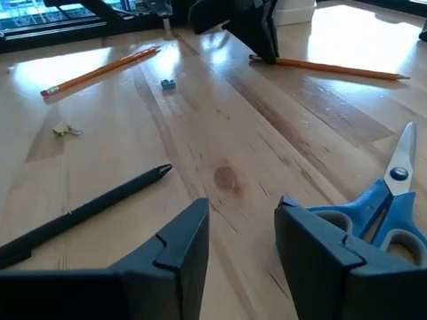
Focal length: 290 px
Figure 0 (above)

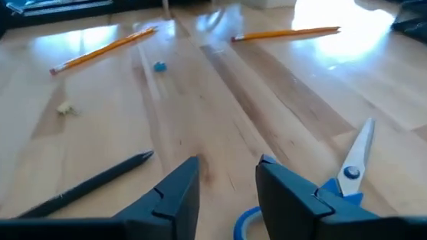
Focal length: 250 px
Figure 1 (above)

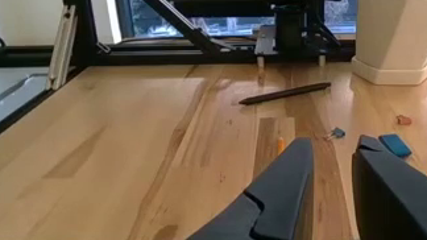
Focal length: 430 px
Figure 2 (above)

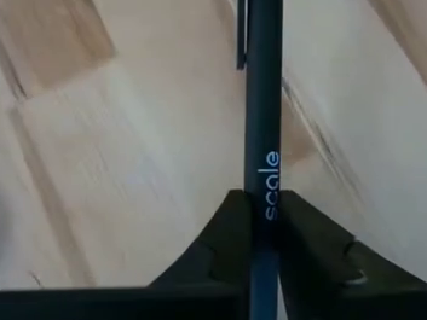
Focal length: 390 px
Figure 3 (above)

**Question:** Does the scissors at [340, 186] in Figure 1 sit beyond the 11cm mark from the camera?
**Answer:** yes

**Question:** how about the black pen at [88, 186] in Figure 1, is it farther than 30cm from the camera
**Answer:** no

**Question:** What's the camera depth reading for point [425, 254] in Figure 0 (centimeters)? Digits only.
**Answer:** 14.4

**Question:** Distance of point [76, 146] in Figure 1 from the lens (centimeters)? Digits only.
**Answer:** 22.8

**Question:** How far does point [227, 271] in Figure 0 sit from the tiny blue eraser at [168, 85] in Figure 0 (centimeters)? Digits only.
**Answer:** 24.0

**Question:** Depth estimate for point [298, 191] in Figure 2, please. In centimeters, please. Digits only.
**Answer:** 7.4

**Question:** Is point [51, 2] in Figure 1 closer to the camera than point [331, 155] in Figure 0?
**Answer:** no

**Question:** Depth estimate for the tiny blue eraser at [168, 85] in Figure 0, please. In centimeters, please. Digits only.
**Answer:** 33.5

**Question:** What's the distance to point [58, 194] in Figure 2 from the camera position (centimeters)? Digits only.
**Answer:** 44.8

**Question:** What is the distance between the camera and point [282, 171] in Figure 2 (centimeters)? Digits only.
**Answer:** 8.3

